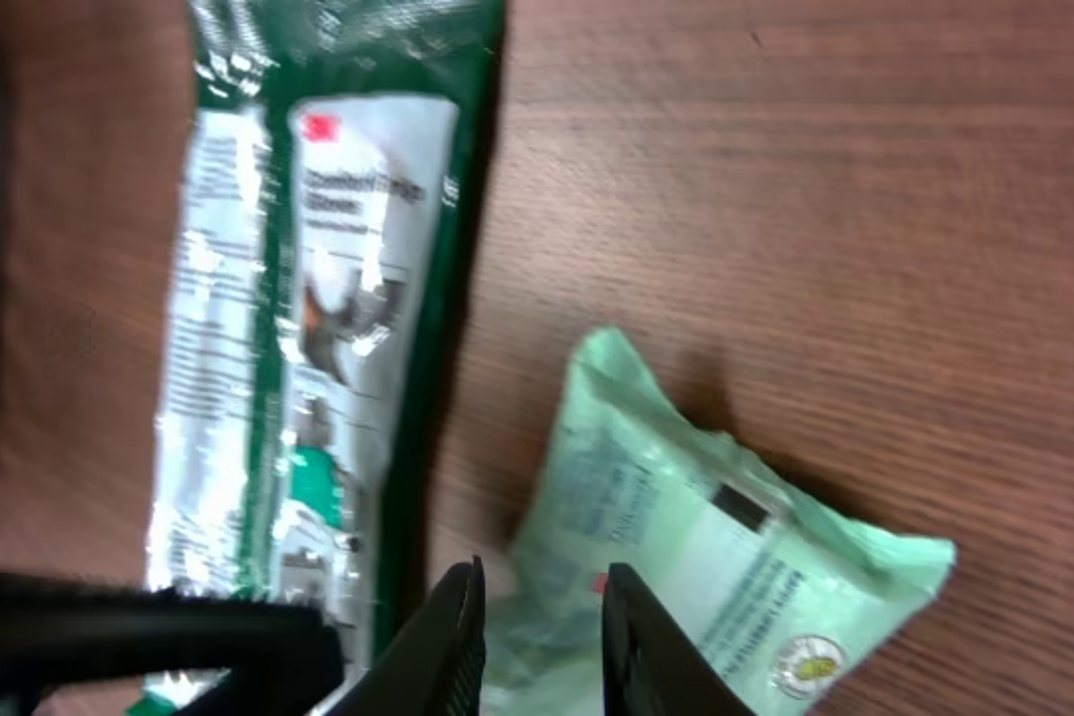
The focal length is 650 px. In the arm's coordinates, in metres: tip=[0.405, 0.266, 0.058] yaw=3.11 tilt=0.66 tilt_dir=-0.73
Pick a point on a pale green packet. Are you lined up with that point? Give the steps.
Pale green packet: pixel (790, 585)
Where the gripper would land, going straight down: (647, 526)
Error right in the picture: about 0.027 m
Error up in the picture: about -0.007 m
Picture right, in the arm's axes = (cos(yaw), sin(yaw)) = (cos(3.11), sin(3.11)) = (-1.000, 0.032)
Picture up, in the arm's axes = (-sin(yaw), cos(yaw)) = (-0.032, -1.000)
Move = error right * picture right + error up * picture up = 0.027 * (-1.000, 0.032) + (-0.007) * (-0.032, -1.000) = (-0.027, 0.008) m
New position = tip + move = (0.405, 0.266) + (-0.027, 0.008) = (0.378, 0.274) m
Length of the move = sqrt((-0.027)^2 + 0.008^2) = 0.028 m
Lined up (within 0.02 m)? 0.028 >= 0.02, so no
